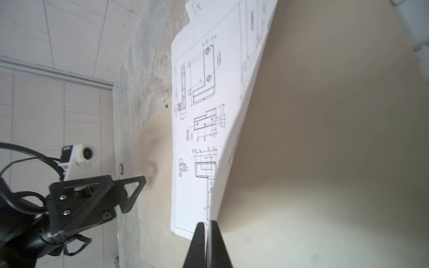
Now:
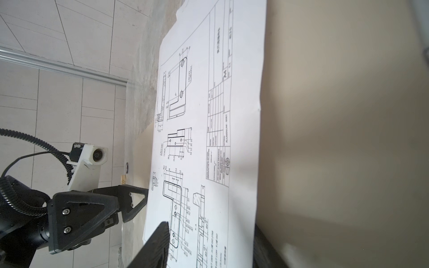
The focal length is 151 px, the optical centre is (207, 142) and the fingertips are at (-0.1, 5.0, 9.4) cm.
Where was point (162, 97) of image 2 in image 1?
[181, 87]
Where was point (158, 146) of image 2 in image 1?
[182, 133]
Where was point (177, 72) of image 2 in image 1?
[201, 60]
